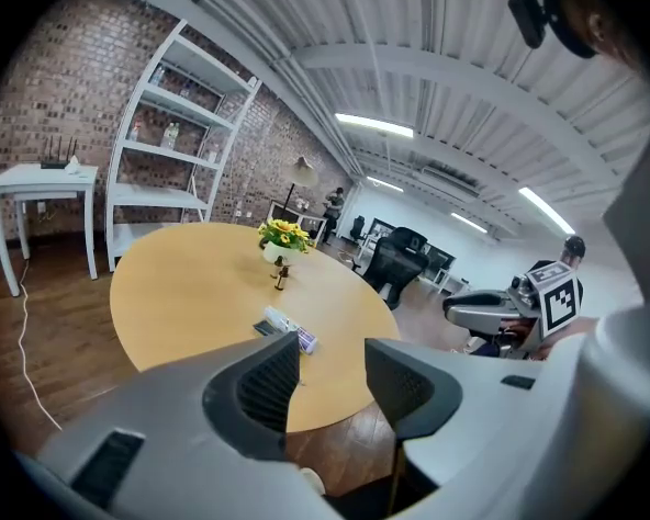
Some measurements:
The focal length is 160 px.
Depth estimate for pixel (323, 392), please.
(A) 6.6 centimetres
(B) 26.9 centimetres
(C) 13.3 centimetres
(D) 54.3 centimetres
(B)
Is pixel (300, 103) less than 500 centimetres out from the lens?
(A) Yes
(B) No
(A)
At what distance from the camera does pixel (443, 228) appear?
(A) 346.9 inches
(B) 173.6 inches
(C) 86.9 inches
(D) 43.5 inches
(B)
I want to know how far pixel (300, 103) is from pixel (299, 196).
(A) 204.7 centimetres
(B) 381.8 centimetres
(A)
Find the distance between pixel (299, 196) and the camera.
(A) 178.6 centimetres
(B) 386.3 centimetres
(B)
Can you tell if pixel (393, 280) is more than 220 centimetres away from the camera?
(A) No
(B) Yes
(A)
